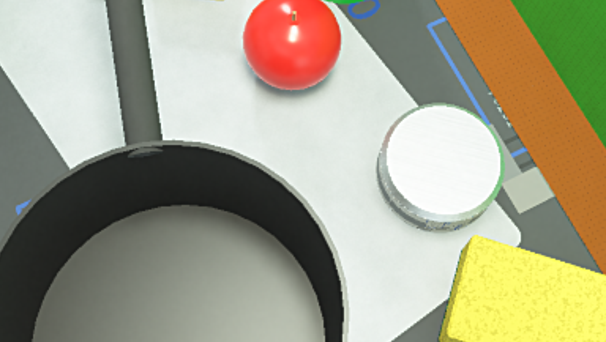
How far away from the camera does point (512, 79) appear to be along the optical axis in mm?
1399

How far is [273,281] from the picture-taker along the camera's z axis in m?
0.66

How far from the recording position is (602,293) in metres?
0.64

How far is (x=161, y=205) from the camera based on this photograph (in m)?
0.68

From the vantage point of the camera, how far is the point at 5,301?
1.900 feet

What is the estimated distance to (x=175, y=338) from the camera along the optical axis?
25.59 inches

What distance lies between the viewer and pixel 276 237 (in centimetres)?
67.0

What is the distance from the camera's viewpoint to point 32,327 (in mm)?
642

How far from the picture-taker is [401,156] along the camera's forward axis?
0.66 m
